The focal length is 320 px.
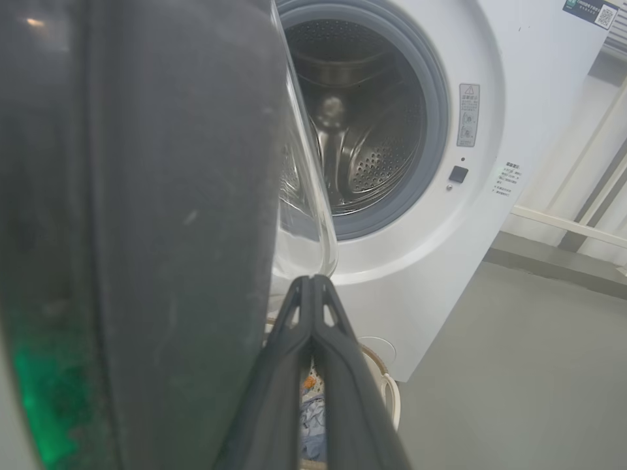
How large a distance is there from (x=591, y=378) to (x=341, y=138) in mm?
927

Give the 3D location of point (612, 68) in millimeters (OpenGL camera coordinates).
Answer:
(974, 544, -980)

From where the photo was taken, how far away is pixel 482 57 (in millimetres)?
391

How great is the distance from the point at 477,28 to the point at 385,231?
29.9 cm

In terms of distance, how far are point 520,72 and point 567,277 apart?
4.160ft

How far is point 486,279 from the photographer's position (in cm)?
120.1

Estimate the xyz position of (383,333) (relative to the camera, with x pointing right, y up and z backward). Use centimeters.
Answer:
(13.2, -18.7, -61.0)

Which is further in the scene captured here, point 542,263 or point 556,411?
point 542,263

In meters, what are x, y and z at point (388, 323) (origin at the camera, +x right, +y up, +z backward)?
(0.139, -0.164, -0.597)

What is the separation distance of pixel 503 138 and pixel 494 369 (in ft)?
2.047

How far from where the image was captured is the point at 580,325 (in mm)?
1067

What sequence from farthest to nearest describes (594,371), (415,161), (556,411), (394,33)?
(594,371)
(556,411)
(415,161)
(394,33)

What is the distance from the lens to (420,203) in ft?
1.635

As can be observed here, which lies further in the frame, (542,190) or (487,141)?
(542,190)

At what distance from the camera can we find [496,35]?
1.215 feet

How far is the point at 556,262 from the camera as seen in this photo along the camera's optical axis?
130.7 cm

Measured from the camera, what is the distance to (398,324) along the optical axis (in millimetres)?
596

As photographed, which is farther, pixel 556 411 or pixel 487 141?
pixel 556 411

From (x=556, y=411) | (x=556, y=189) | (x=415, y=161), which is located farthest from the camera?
(x=556, y=189)

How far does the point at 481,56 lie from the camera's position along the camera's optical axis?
391mm

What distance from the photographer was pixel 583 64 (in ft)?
1.227

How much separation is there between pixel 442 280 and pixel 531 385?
0.488 metres

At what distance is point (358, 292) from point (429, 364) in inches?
13.38
